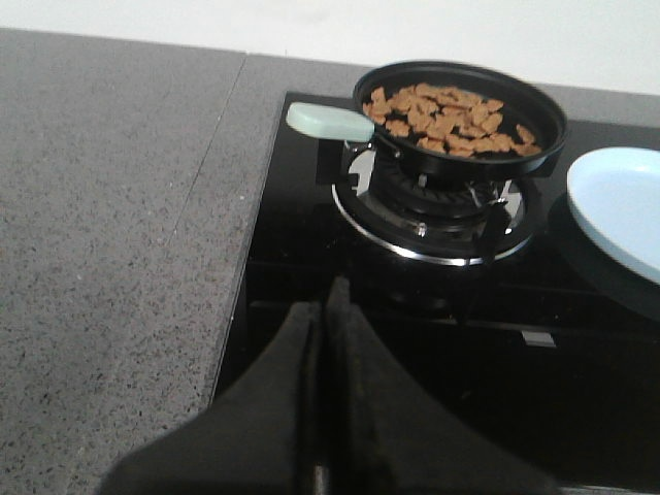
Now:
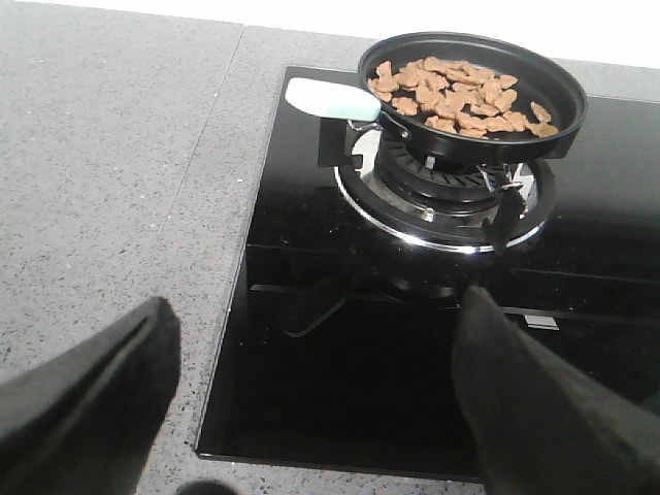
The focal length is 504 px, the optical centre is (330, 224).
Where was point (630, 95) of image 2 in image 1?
[613, 119]
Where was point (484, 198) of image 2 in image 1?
[473, 214]
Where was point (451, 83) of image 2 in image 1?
[441, 107]
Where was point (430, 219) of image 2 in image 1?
[423, 233]
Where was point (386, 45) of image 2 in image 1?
[380, 73]
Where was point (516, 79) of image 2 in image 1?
[502, 104]
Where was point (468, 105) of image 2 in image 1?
[457, 128]
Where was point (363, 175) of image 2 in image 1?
[359, 193]
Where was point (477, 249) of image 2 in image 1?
[467, 261]
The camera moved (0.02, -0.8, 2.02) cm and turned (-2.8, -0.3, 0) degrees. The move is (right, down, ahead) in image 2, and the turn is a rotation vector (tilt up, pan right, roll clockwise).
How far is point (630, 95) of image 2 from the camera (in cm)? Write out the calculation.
In image 1: (613, 119)
Lens distortion: small
Without the rotation = (613, 119) rotated by (2.8, 0.3, 0) degrees = (620, 93)
Parallax in x = 620 - 630 = -10 px
Pixels from centre = 620 - 330 = 290 px
Depth = (focal length · move right - pixels from centre · move ahead) / parallax = (504 · 0.02 - 290 · 2.02) / (-10) = (10.08 - 585.8) / (-10) = -575.72 / (-10) = 57.6 cm
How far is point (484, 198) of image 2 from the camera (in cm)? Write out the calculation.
In image 1: (473, 214)
Lens distortion: small
Without the rotation = (473, 214) rotated by (2.8, 0.3, 0) degrees = (476, 189)
Parallax in y = 189 - 198 = -9 px, too small to triangulate
Depth by eye ≈ 37.4 cm
